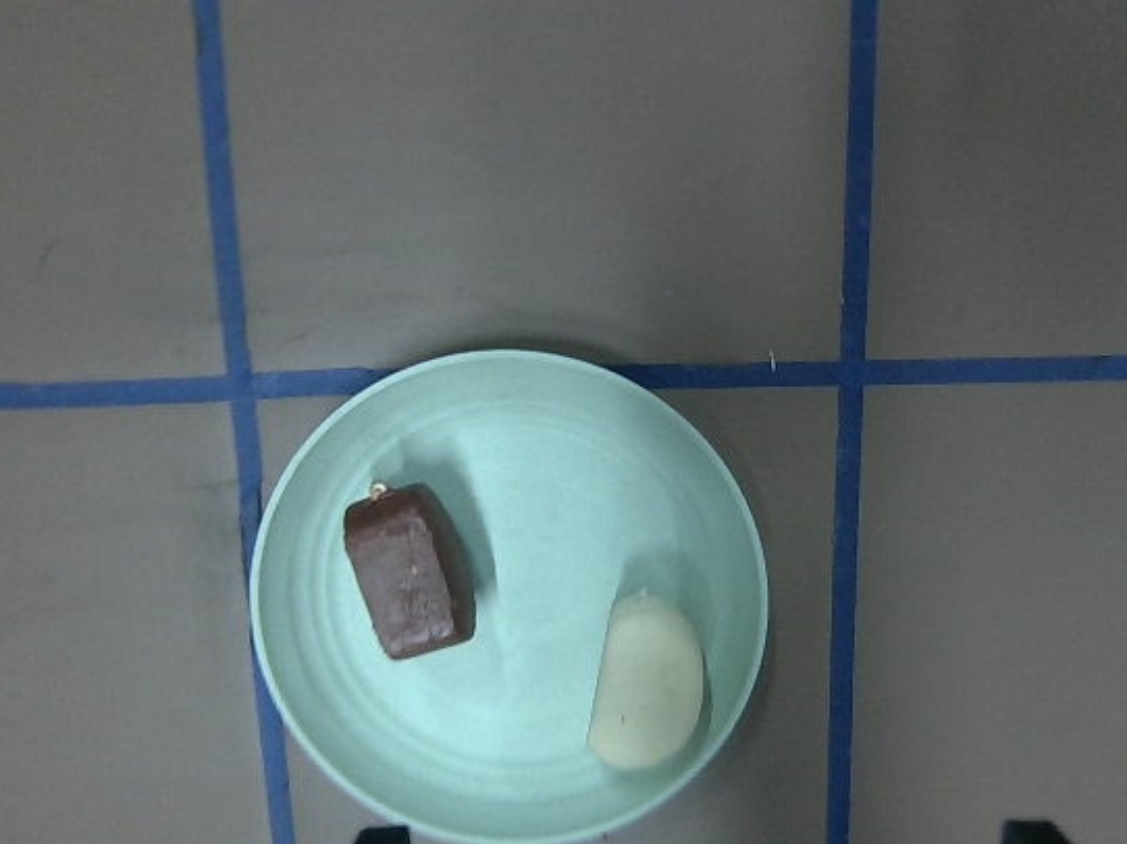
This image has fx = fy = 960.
Quick question, how long is the brown bun at pixel (408, 572)?

6.4 centimetres

the brown bun at pixel (408, 572), width

4.1 centimetres

What's the minimum gripper opening that fits around the cream bun at pixel (645, 682)?

4.0 centimetres

Give me the longest visible dimension of the cream bun at pixel (645, 682).

6.6 centimetres

